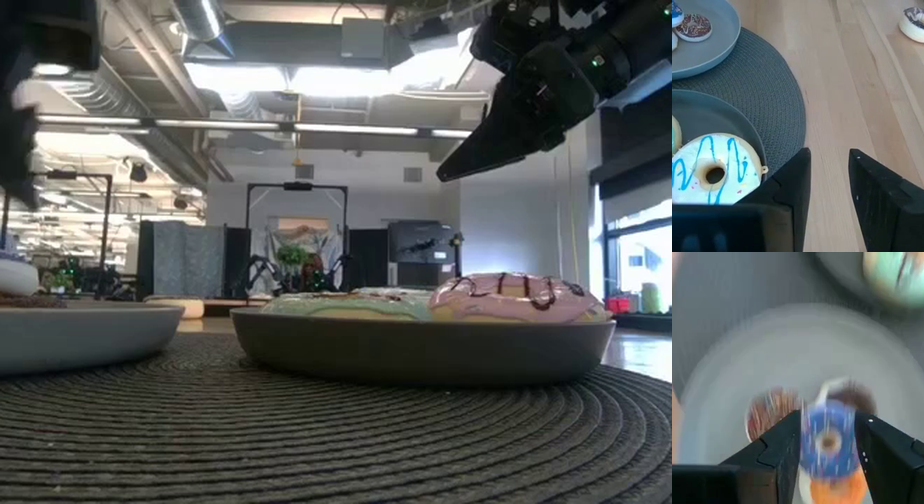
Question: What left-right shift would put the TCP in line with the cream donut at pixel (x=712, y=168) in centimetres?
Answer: 10cm to the left

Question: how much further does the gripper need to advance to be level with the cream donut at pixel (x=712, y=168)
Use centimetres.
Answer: 9cm

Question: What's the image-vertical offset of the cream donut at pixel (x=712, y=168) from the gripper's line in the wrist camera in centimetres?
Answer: 6cm down

